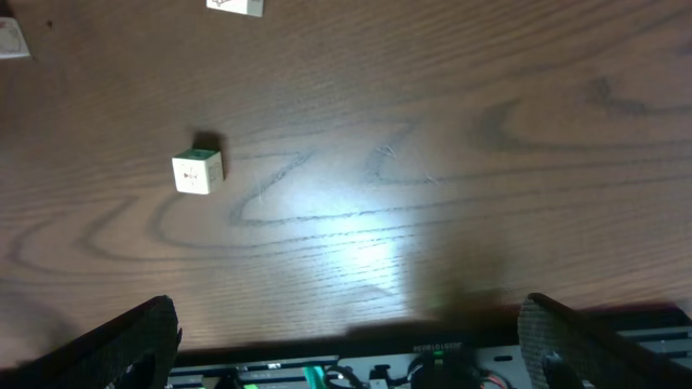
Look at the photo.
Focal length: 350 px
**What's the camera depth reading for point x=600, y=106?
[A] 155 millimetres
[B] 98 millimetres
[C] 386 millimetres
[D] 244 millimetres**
D

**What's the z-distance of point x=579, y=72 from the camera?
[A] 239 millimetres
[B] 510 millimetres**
A

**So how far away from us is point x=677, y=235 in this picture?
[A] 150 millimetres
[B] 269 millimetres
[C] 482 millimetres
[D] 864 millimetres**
B

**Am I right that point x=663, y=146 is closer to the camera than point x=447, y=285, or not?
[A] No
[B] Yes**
B

